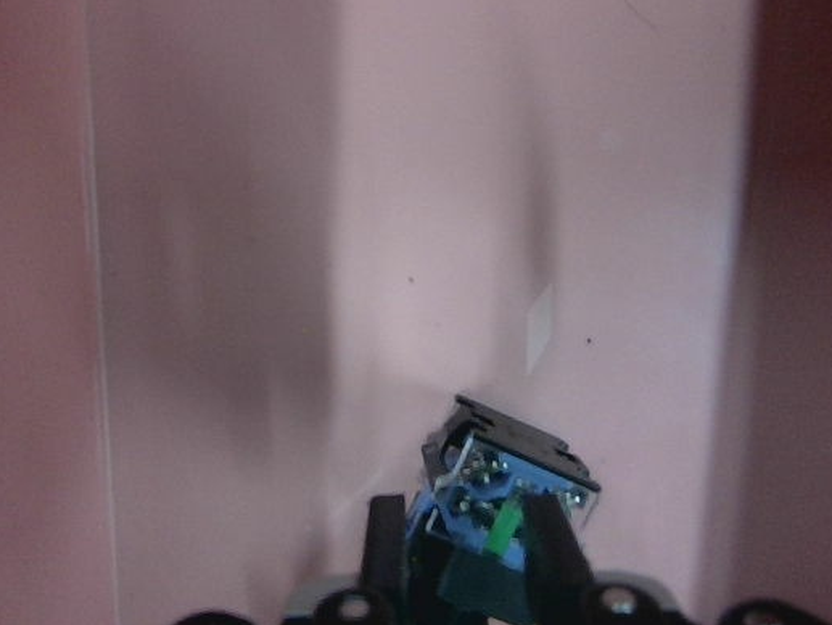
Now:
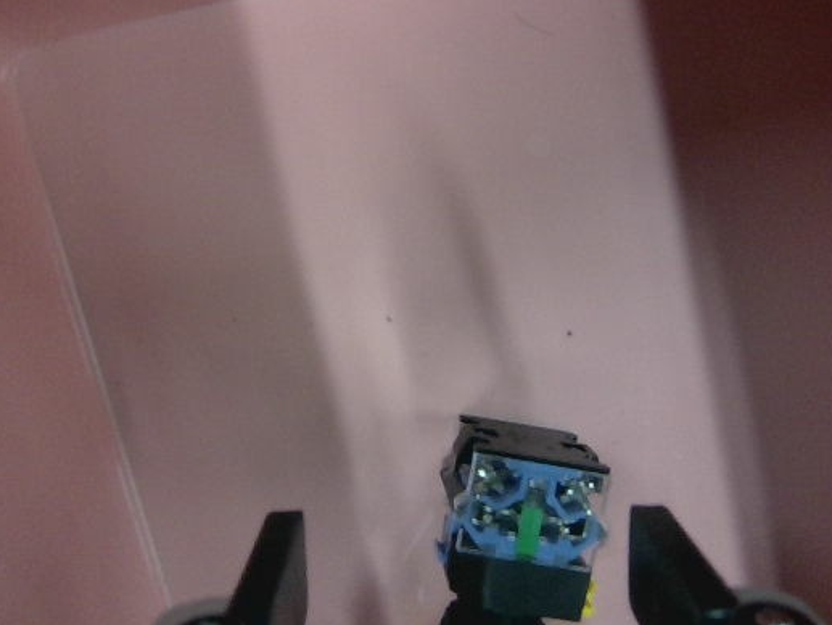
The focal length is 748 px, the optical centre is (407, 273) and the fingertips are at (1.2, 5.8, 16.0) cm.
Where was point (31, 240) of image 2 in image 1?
[62, 100]
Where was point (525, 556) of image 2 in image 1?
[492, 554]
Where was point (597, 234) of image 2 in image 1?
[646, 248]
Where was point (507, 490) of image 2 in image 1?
[492, 483]
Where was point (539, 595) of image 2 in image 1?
[496, 595]
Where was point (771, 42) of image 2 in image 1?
out of view
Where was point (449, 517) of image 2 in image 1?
[423, 495]
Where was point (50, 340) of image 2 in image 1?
[58, 213]
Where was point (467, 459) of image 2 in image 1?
[458, 442]
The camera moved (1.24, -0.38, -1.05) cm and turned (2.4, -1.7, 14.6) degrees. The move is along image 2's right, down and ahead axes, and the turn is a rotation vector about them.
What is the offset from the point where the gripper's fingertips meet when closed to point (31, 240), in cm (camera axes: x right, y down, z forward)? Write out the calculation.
Match in image 1: (62, 100)
Lens distortion: small
Without the rotation = (62, 100) rotated by (-2.4, 1.7, -14.6) degrees = (63, 222)
Disparity in x = 63 - 31 = 32 px
Pixels from centre = 63 - 407 = -344 px
Depth = (focal length * move right - pixels from centre * move ahead) / disparity = (748 * 1.24 - (-344) * (-1.05)) / 32 = (927.52 - 361.2) / 32 = 566.32 / 32 = 17.7 cm
Right of the camera = (x - centre x) * depth / focal length = (31 - 407) * 17.7 / 748 = -8.9 cm
Down from the camera = (y - centre y) * depth / focal length = (240 - 273) * 17.7 / 748 = -0.8 cm
Offset = (right, down, depth) - fingertips = (-8.9, -0.8, 17.7) - (1.2, 5.8, 16.0) = (-10.1, -6.6, 1.7) cm
Would closing now pinch that exact spot? no
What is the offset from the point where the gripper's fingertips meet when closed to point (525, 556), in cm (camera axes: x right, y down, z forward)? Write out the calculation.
Match in image 1: (492, 554)
Lens distortion: small
Without the rotation = (492, 554) rotated by (-2.4, 1.7, -14.6) degrees = (590, 557)
Disparity in x = 590 - 525 = 65 px
Pixels from centre = 590 - 407 = 183 px
Depth = (focal length * move right - pixels from centre * move ahead) / disparity = (748 * 1.24 - 183 * (-1.05)) / 65 = (927.52 - (-192.15)) / 65 = 1119.67 / 65 = 17.2 cm
Right of the camera = (x - centre x) * depth / focal length = (525 - 407) * 17.2 / 748 = 2.7 cm
Down from the camera = (y - centre y) * depth / focal length = (556 - 273) * 17.2 / 748 = 6.5 cm
Offset = (right, down, depth) - fingertips = (2.7, 6.5, 17.2) - (1.2, 5.8, 16.0) = (1.5, 0.7, 1.2) cm
Would closing now pinch that exact spot? maybe
